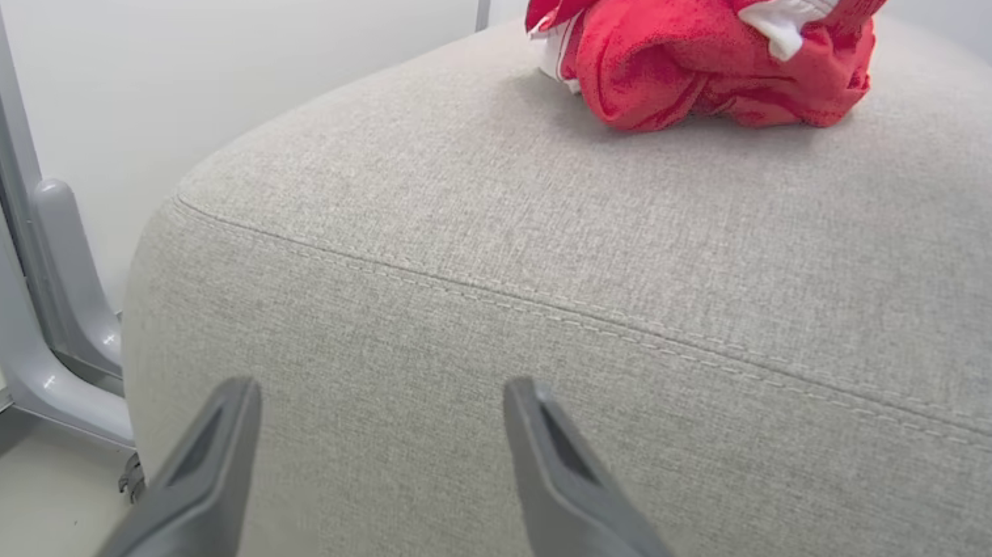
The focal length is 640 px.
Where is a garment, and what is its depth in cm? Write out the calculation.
Position in the image: (706, 1)
Edge pixels: (527, 15), (872, 15)
Size in the image = 872 - 527 = 345 px
Real size ~ 15.9 cm
Distance from the camera = focal length * real size / size in the image = 640 * 15.9 / 345 = 29.5 cm
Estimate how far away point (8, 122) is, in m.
0.520
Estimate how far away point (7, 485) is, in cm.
59.5
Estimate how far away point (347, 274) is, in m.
0.272
